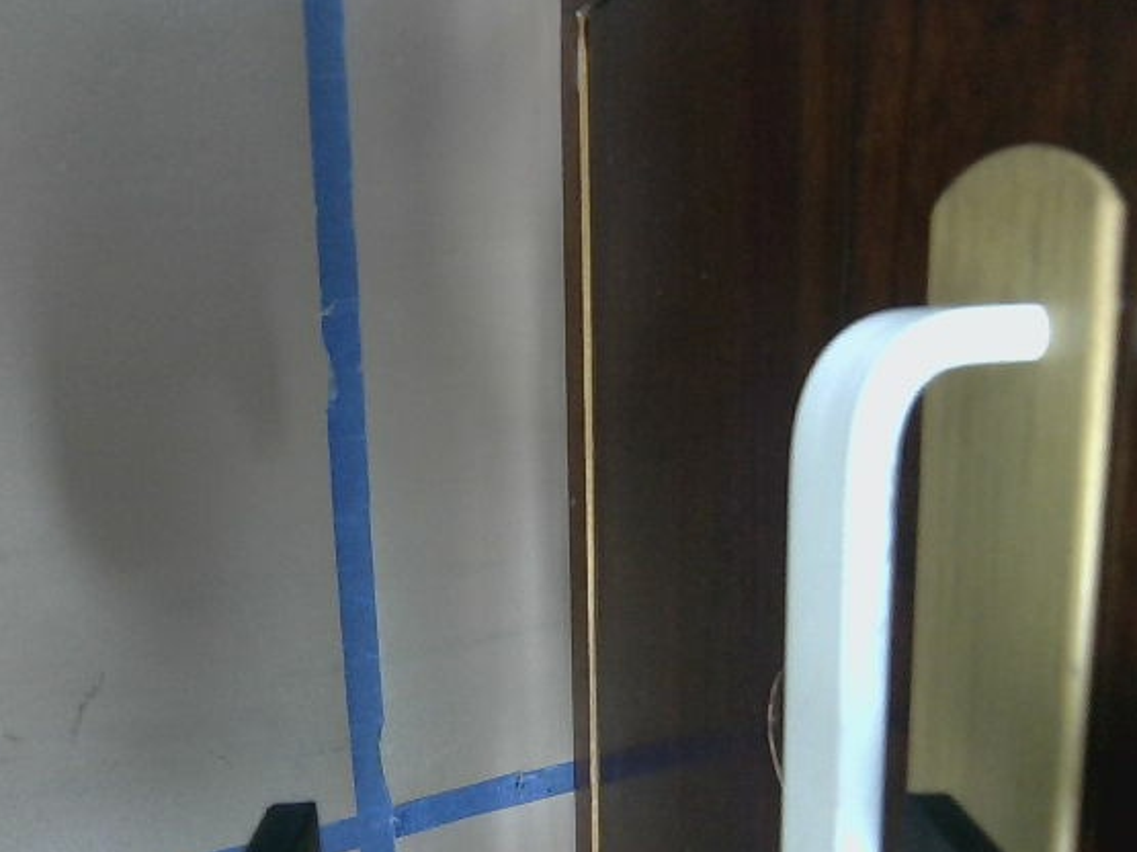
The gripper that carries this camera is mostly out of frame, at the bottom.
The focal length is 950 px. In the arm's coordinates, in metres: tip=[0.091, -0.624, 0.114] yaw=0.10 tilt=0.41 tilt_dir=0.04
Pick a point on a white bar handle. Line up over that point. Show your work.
White bar handle: pixel (863, 388)
Spot straight below the gripper: (409, 632)
Gap right in the picture: about 0.015 m
Gap up in the picture: about 0.073 m
Picture right, in the arm's axes = (cos(yaw), sin(yaw)) = (cos(0.10), sin(0.10)) = (0.995, 0.100)
Picture up, in the arm's axes = (-sin(yaw), cos(yaw)) = (-0.100, 0.995)
Move = gap right * picture right + gap up * picture up = 0.015 * (0.995, 0.100) + 0.073 * (-0.100, 0.995) = (0.008, 0.074) m
Goal = tip + move = (0.091, -0.624) + (0.008, 0.074) = (0.099, -0.550) m
Distance to move = sqrt(0.008^2 + 0.074^2) = 0.074 m
Lined up before moving (within 0.02 m)? 0.074 >= 0.02, so no
